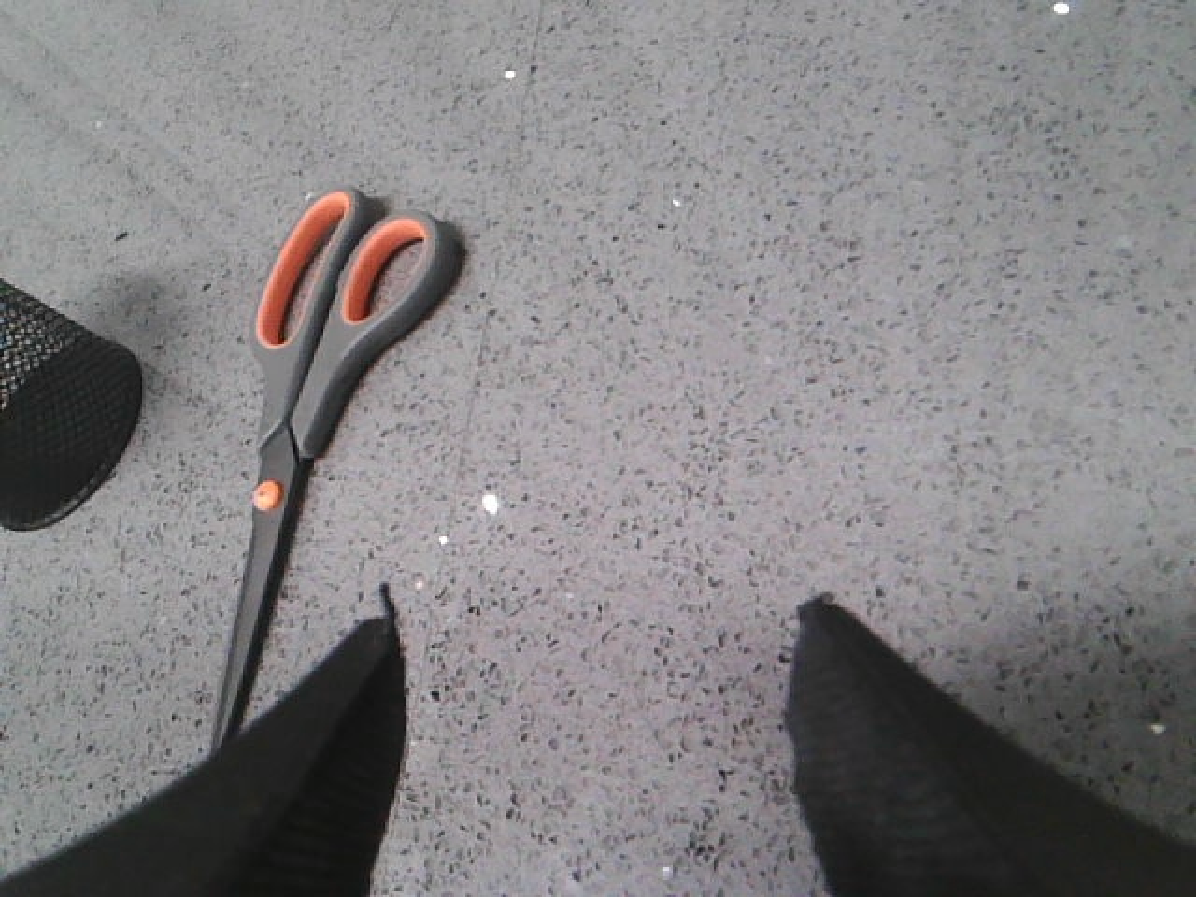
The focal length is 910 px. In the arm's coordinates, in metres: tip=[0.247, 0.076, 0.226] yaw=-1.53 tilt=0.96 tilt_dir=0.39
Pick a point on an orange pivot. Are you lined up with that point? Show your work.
Orange pivot: at (268, 496)
Going straight down, the gripper lands at: (830, 786)
Offset right in the picture ≈ -0.163 m
Offset up in the picture ≈ 0.101 m
Picture right, in the arm's axes = (cos(yaw), sin(yaw)) = (cos(-1.53), sin(-1.53)) = (0.041, -0.999)
Picture up, in the arm's axes = (-sin(yaw), cos(yaw)) = (0.999, 0.041)
Move = offset right × picture right + offset up × picture up = -0.163 × (0.041, -0.999) + 0.101 × (0.999, 0.041) = (0.094, 0.167) m
New position = tip + move = (0.247, 0.076) + (0.094, 0.167) = (0.341, 0.243) m
Distance to move = √(0.094² + 0.167²) = 0.192 m
Lined up (within 0.02 m)? 0.192 ≥ 0.02, so no
